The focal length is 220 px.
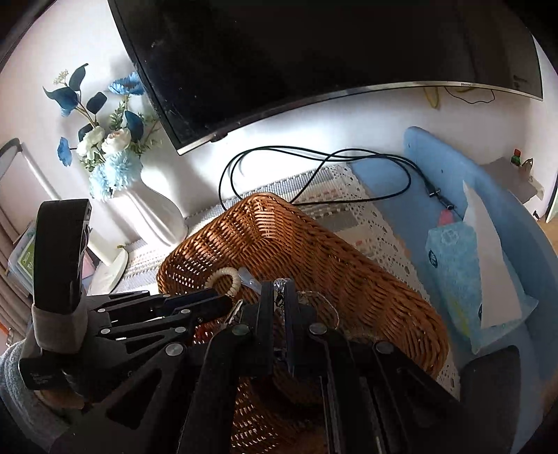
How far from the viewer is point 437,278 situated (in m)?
0.168

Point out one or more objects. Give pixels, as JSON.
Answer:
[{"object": "clear bead bracelet", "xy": [281, 282]}]

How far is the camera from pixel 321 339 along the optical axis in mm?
73

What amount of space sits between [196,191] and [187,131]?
0.630 ft

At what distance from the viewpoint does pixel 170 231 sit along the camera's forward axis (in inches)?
14.23

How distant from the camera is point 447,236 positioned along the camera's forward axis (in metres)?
0.159

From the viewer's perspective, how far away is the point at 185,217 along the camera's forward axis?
1.509 ft

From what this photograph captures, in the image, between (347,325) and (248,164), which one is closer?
(347,325)

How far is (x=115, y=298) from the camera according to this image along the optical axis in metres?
0.145

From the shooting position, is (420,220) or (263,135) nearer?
(420,220)

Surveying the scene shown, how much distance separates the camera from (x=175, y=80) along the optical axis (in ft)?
0.652

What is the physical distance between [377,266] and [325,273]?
61 millimetres

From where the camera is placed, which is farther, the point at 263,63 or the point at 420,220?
the point at 420,220

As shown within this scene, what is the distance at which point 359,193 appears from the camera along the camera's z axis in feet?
1.047

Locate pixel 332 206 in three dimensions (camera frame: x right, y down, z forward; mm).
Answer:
(83, -40, 318)

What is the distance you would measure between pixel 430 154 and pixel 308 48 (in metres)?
0.233

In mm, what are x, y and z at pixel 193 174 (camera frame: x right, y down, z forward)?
(-172, -117, 400)

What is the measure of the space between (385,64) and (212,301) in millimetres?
339
